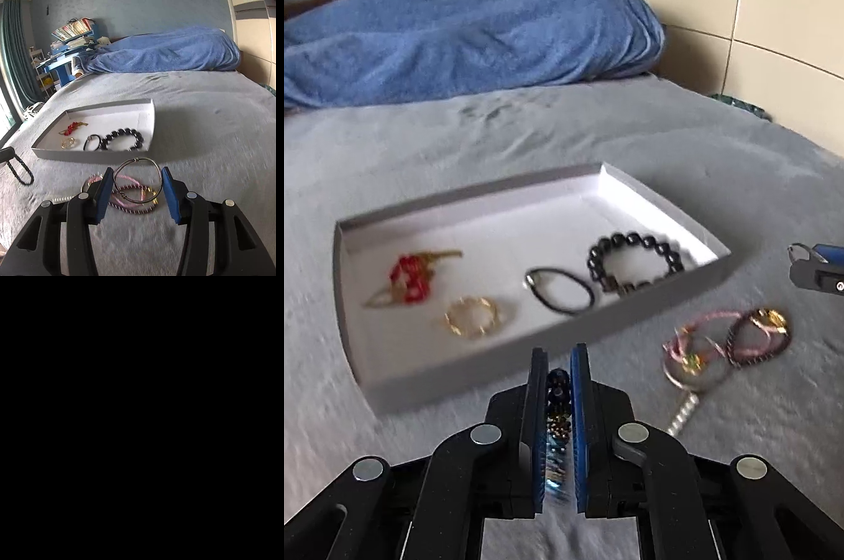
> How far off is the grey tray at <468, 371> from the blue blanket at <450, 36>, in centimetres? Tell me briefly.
Estimated: 96.2cm.
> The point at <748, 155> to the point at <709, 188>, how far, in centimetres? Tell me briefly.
Around 20.0cm.
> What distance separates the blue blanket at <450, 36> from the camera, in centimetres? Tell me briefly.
Close to 83.1cm.
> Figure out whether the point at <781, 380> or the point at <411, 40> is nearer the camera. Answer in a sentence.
The point at <781, 380> sits closer.
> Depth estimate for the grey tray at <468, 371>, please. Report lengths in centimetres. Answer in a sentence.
The camera is 21.2cm from the grey tray at <468, 371>.
